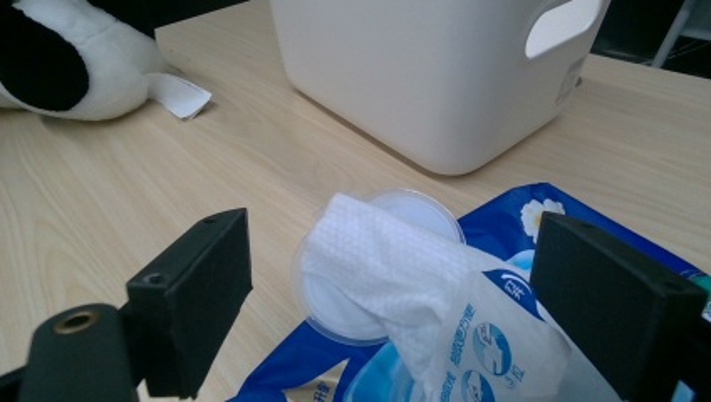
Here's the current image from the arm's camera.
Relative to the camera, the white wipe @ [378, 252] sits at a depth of 15.1 centimetres.
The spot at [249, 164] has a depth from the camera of 30.3 centimetres.
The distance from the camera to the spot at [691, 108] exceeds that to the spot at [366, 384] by 18.6 centimetres.
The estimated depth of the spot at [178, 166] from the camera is 30.8 centimetres.
